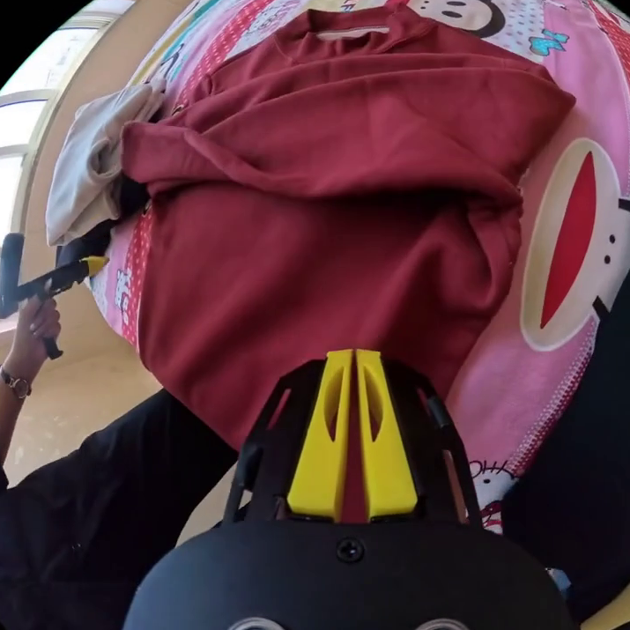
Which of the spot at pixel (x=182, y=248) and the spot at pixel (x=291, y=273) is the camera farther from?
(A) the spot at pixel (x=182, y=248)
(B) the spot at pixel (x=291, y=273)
A

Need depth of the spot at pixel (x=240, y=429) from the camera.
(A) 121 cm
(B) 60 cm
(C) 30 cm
C

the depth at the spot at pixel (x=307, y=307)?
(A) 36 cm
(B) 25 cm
B

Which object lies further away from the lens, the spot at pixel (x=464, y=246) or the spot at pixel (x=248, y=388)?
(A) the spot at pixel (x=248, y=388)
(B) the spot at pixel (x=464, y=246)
A

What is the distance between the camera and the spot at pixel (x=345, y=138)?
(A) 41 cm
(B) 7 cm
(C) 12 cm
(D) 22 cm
D

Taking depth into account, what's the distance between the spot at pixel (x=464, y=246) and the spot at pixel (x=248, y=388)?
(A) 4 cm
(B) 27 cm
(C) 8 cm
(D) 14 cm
B

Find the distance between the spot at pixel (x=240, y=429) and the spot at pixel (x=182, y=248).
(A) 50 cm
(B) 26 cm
B

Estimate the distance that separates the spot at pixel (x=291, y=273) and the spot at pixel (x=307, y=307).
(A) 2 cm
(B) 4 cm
B

